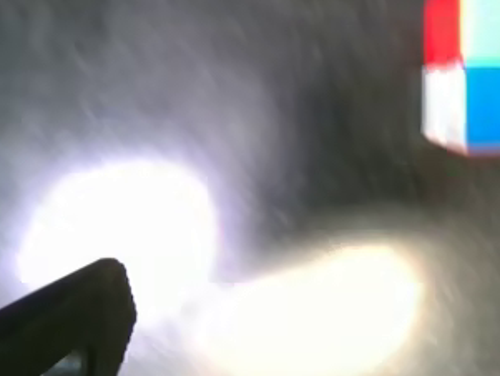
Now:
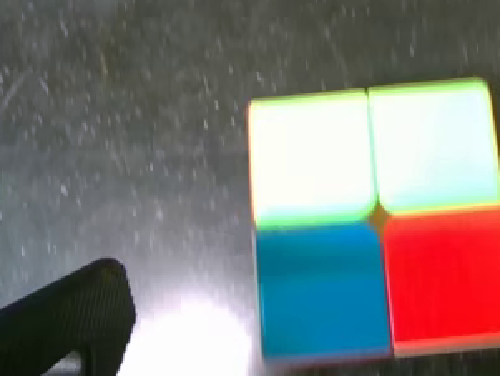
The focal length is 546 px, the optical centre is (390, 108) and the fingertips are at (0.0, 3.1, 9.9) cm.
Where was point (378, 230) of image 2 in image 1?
out of view
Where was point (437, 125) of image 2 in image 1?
out of view
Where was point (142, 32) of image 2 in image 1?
out of view
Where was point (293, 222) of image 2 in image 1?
[486, 58]
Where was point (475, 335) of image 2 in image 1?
out of view
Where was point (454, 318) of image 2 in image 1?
out of view
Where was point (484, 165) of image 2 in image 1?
out of view
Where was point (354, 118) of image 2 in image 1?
out of view
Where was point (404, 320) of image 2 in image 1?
out of view
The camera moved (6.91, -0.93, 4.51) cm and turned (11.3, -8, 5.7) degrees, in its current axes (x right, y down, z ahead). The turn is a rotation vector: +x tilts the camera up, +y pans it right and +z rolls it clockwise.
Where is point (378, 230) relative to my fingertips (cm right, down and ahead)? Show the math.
In image 1: out of view, so can't triangulate
Estimated depth ≈ 10.6 cm
Right of the camera = (x - centre x) × depth / focal length = (378 - 390) × 10.6 / 546 = -0.2 cm
Down from the camera = (y - centre y) × depth / focal length = (230 - 108) × 10.6 / 546 = 2.4 cm
From the fingertips = (right, down, depth) - fingertips = (-0.2, 2.4, 10.6) - (0.0, 3.1, 9.9) = (-0.2, -0.7, 0.7) cm
Between the fingers? maybe
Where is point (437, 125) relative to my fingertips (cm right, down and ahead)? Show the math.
In image 1: out of view, so can't triangulate
Estimated depth ≈ 11.1 cm
Right of the camera = (x - centre x) × depth / focal length = (437 - 390) × 11.1 / 546 = 1.0 cm
Down from the camera = (y - centre y) × depth / focal length = (125 - 108) × 11.1 / 546 = 0.3 cm
From the fingertips = (right, down, depth) - fingertips = (1.0, 0.3, 11.1) - (0.0, 3.1, 9.9) = (1.0, -2.8, 1.2) cm
Between the fingers? no
